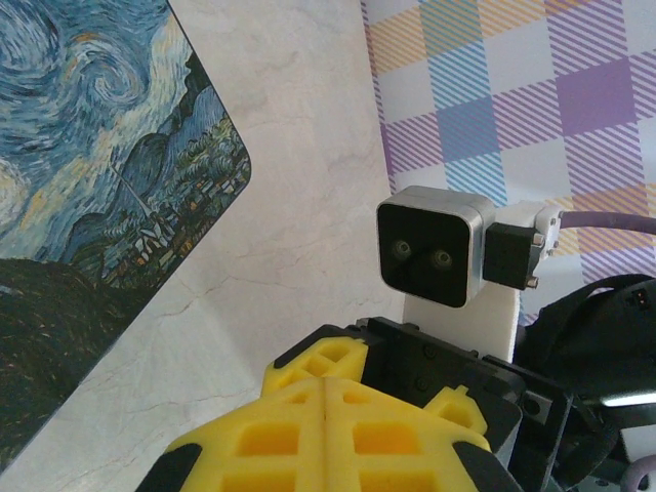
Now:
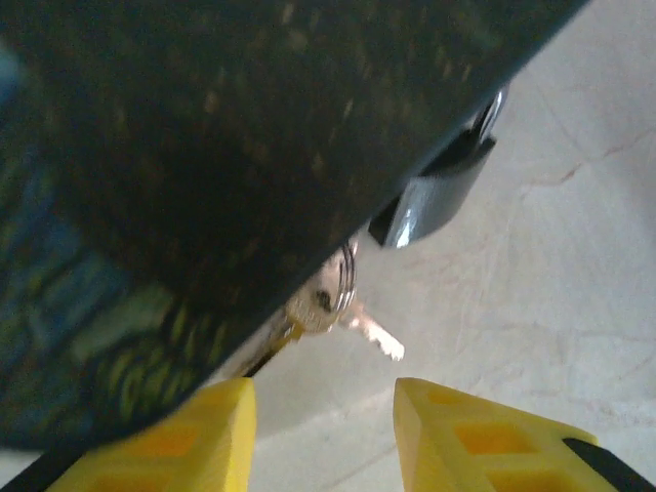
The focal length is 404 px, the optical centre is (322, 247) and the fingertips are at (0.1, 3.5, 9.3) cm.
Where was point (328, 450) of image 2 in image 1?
out of view
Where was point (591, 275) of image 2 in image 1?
[202, 364]
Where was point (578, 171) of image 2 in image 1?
[191, 304]
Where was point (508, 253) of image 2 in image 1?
[151, 361]
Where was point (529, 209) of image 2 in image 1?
[163, 331]
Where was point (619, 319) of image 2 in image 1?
[219, 386]
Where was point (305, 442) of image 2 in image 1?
out of view
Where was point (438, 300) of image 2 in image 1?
[104, 401]
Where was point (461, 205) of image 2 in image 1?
[119, 337]
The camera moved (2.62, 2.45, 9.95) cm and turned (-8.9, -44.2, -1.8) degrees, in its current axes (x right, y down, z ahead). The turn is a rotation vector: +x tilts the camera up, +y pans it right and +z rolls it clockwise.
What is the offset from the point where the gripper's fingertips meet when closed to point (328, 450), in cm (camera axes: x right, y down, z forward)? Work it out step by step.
In image 1: out of view, so can't triangulate
Estimated depth ≈ 12.2 cm
Right of the camera = (x − centre x) × depth ÷ focal length = (328 − 322) × 12.2 ÷ 404 = 0.2 cm
Down from the camera = (y − centre y) × depth ÷ focal length = (450 − 247) × 12.2 ÷ 404 = 6.1 cm
From the fingertips = (right, down, depth) − fingertips = (0.2, 6.1, 12.2) − (0.1, 3.5, 9.3) = (0.1, 2.6, 2.9) cm
Between the fingers? no
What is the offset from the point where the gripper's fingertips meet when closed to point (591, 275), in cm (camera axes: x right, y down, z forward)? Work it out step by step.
In image 1: (202, 364)
Lens distortion: too large to triangulate
Estimated depth ≈ 15.1 cm
Right of the camera ≈ 10.2 cm
Down from the camera ≈ 1.1 cm
From the fingertips = (right, down, depth) − fingertips = (10.2, 1.1, 15.1) − (0.1, 3.5, 9.3) = (10.1, -2.4, 5.8) cm
Between the fingers? no
